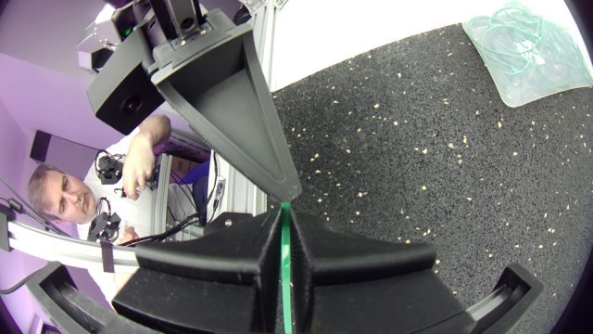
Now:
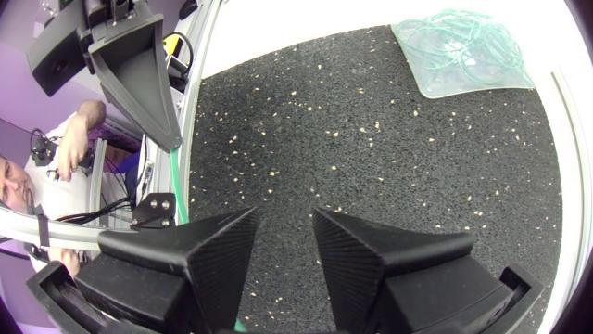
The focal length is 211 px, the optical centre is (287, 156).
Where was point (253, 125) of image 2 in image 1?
[336, 142]
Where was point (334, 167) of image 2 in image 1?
[424, 187]
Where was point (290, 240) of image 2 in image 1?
hidden
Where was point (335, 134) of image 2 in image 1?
[424, 152]
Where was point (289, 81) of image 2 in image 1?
[370, 92]
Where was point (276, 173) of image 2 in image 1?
[364, 193]
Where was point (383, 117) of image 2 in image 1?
[470, 130]
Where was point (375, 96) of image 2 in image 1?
[460, 107]
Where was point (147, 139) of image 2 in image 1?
[217, 155]
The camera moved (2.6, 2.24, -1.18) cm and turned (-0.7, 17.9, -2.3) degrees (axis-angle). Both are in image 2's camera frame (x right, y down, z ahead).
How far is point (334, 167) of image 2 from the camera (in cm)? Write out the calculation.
Match in image 1: (424, 187)
Lens distortion: too large to triangulate
Estimated depth ≈ 23.4 cm
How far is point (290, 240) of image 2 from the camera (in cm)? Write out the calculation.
Match in image 1: hidden, so can't triangulate
Estimated depth ≈ 23.2 cm
